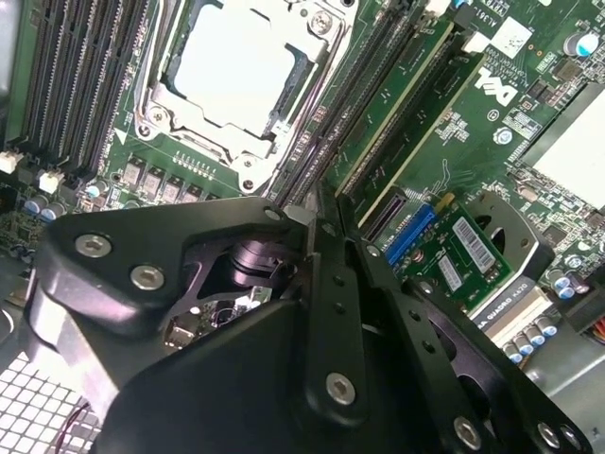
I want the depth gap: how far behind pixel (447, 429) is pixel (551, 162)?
About 4 inches
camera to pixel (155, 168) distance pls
About 7 inches
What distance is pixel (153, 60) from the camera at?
About 6 inches
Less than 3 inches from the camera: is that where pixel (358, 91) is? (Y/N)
N
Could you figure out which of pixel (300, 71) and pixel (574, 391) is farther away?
Pixel (574, 391)
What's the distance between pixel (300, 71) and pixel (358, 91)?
About 1 inch
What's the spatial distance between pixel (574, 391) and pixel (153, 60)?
About 11 inches
